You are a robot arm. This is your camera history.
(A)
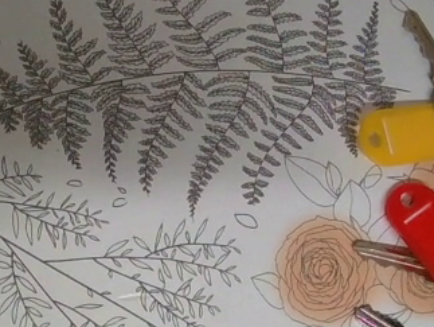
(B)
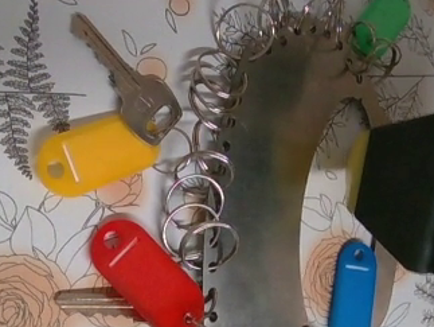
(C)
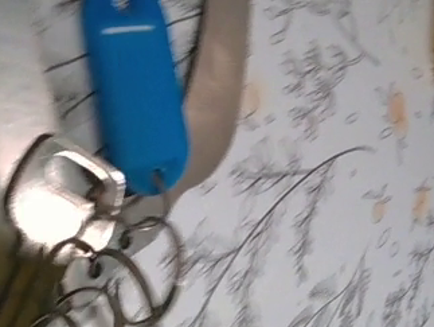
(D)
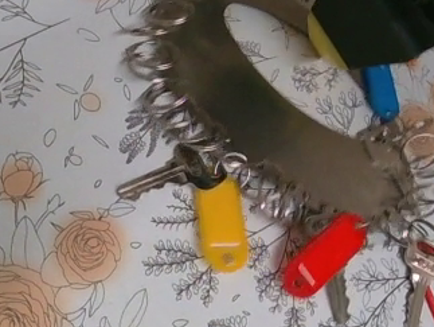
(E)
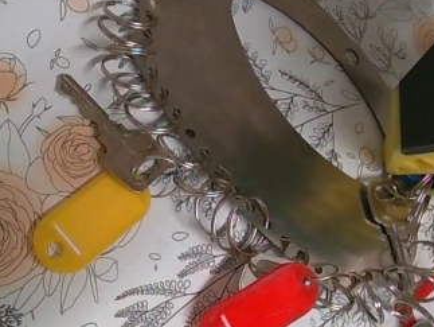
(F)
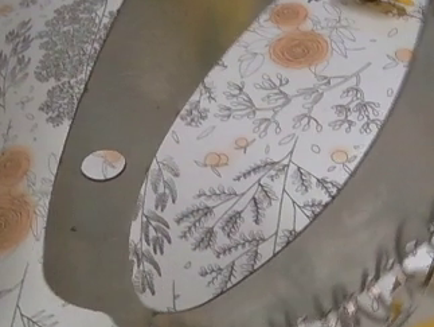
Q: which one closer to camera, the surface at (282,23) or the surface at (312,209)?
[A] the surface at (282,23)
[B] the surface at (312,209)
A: [B]
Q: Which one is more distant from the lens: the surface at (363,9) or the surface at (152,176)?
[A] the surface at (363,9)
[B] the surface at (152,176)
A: [A]
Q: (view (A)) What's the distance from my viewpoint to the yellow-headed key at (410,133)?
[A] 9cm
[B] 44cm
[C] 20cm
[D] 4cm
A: [C]
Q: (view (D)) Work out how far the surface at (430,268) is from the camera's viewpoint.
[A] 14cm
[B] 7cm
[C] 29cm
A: [C]
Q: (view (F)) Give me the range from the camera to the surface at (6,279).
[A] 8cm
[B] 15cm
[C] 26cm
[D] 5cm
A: [C]
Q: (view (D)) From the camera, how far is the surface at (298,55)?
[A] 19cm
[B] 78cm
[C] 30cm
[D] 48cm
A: [C]
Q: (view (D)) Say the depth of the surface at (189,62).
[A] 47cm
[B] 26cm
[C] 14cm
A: [B]
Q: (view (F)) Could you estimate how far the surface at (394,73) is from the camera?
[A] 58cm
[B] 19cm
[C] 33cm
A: [C]
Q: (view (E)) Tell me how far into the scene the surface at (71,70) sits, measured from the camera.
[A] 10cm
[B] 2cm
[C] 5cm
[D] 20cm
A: [D]
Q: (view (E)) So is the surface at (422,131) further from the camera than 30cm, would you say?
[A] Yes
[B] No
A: [B]
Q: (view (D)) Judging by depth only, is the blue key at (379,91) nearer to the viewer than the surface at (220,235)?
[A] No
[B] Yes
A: [A]
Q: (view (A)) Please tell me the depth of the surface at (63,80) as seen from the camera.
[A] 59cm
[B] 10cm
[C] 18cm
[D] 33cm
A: [C]
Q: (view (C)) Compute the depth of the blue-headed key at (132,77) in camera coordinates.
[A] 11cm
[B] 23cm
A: [A]
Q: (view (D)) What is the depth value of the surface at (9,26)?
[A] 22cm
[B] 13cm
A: [A]
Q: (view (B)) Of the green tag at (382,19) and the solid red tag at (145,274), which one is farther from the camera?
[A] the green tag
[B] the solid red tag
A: [A]
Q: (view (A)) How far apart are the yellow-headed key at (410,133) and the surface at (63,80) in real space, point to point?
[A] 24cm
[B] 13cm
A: [B]
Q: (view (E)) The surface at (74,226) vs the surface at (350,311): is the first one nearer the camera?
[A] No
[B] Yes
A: [B]
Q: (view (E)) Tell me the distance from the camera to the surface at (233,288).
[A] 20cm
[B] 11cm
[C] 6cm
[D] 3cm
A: [A]
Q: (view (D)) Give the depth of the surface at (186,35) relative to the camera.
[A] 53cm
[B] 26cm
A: [B]
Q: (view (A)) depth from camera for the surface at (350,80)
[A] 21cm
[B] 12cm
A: [A]
